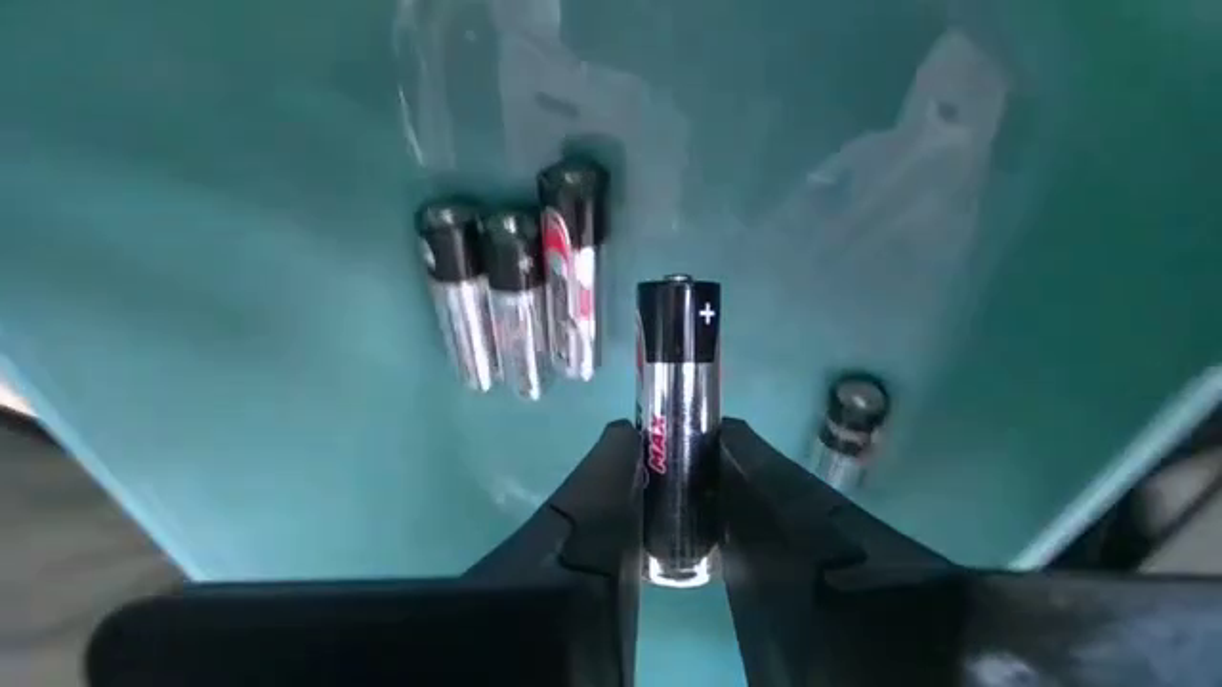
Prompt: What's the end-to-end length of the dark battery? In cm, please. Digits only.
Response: 4.8

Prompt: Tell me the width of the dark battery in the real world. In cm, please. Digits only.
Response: 1.2

